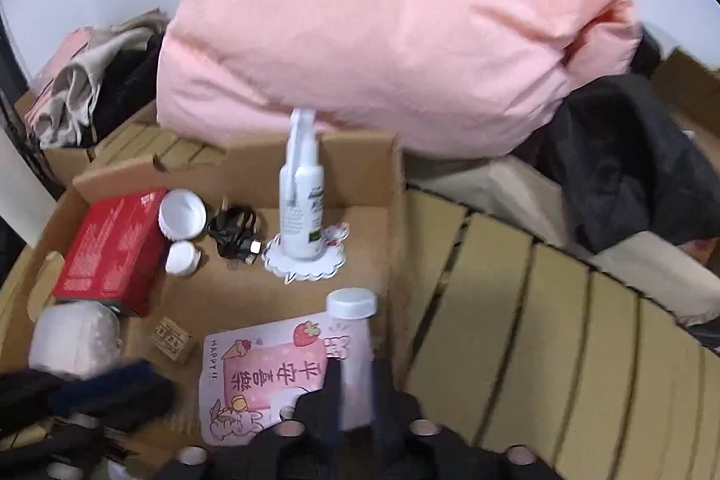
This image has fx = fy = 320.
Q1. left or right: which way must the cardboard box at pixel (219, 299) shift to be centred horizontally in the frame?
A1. right

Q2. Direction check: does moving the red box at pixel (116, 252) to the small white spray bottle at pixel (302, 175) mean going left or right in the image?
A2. right

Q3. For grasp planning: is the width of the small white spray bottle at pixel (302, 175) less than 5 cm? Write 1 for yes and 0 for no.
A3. 1

